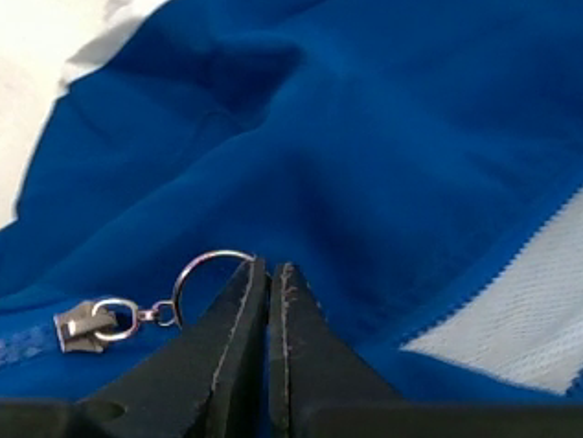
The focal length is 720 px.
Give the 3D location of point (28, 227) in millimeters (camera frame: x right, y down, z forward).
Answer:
(-82, 3, 226)

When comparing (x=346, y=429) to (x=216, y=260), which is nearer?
(x=346, y=429)

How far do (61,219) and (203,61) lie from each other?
0.066 metres

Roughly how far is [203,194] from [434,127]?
0.086 meters

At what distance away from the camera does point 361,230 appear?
20.7cm

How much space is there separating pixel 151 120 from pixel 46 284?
2.61 inches

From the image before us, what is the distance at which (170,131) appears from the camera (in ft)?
0.754

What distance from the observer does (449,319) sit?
0.776 ft

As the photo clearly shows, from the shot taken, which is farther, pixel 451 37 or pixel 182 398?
pixel 451 37

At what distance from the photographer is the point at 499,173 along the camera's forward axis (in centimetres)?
24.0

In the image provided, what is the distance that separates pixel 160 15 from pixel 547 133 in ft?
0.460

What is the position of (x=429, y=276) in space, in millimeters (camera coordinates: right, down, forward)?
(42, 17, 219)

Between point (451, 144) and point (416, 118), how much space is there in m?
0.015

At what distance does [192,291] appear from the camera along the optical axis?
194 millimetres

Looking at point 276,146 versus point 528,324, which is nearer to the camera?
point 276,146

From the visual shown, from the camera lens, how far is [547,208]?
250 mm

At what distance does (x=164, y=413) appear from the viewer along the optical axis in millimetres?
76

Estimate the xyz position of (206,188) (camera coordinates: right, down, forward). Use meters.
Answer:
(-0.023, -0.008, 0.193)

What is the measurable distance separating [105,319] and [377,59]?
123mm

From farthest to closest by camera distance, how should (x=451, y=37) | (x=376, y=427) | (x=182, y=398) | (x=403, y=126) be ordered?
(x=451, y=37)
(x=403, y=126)
(x=182, y=398)
(x=376, y=427)

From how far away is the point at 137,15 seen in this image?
0.229 m

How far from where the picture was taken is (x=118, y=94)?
0.238 meters

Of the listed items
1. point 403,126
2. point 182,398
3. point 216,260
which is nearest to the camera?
point 182,398
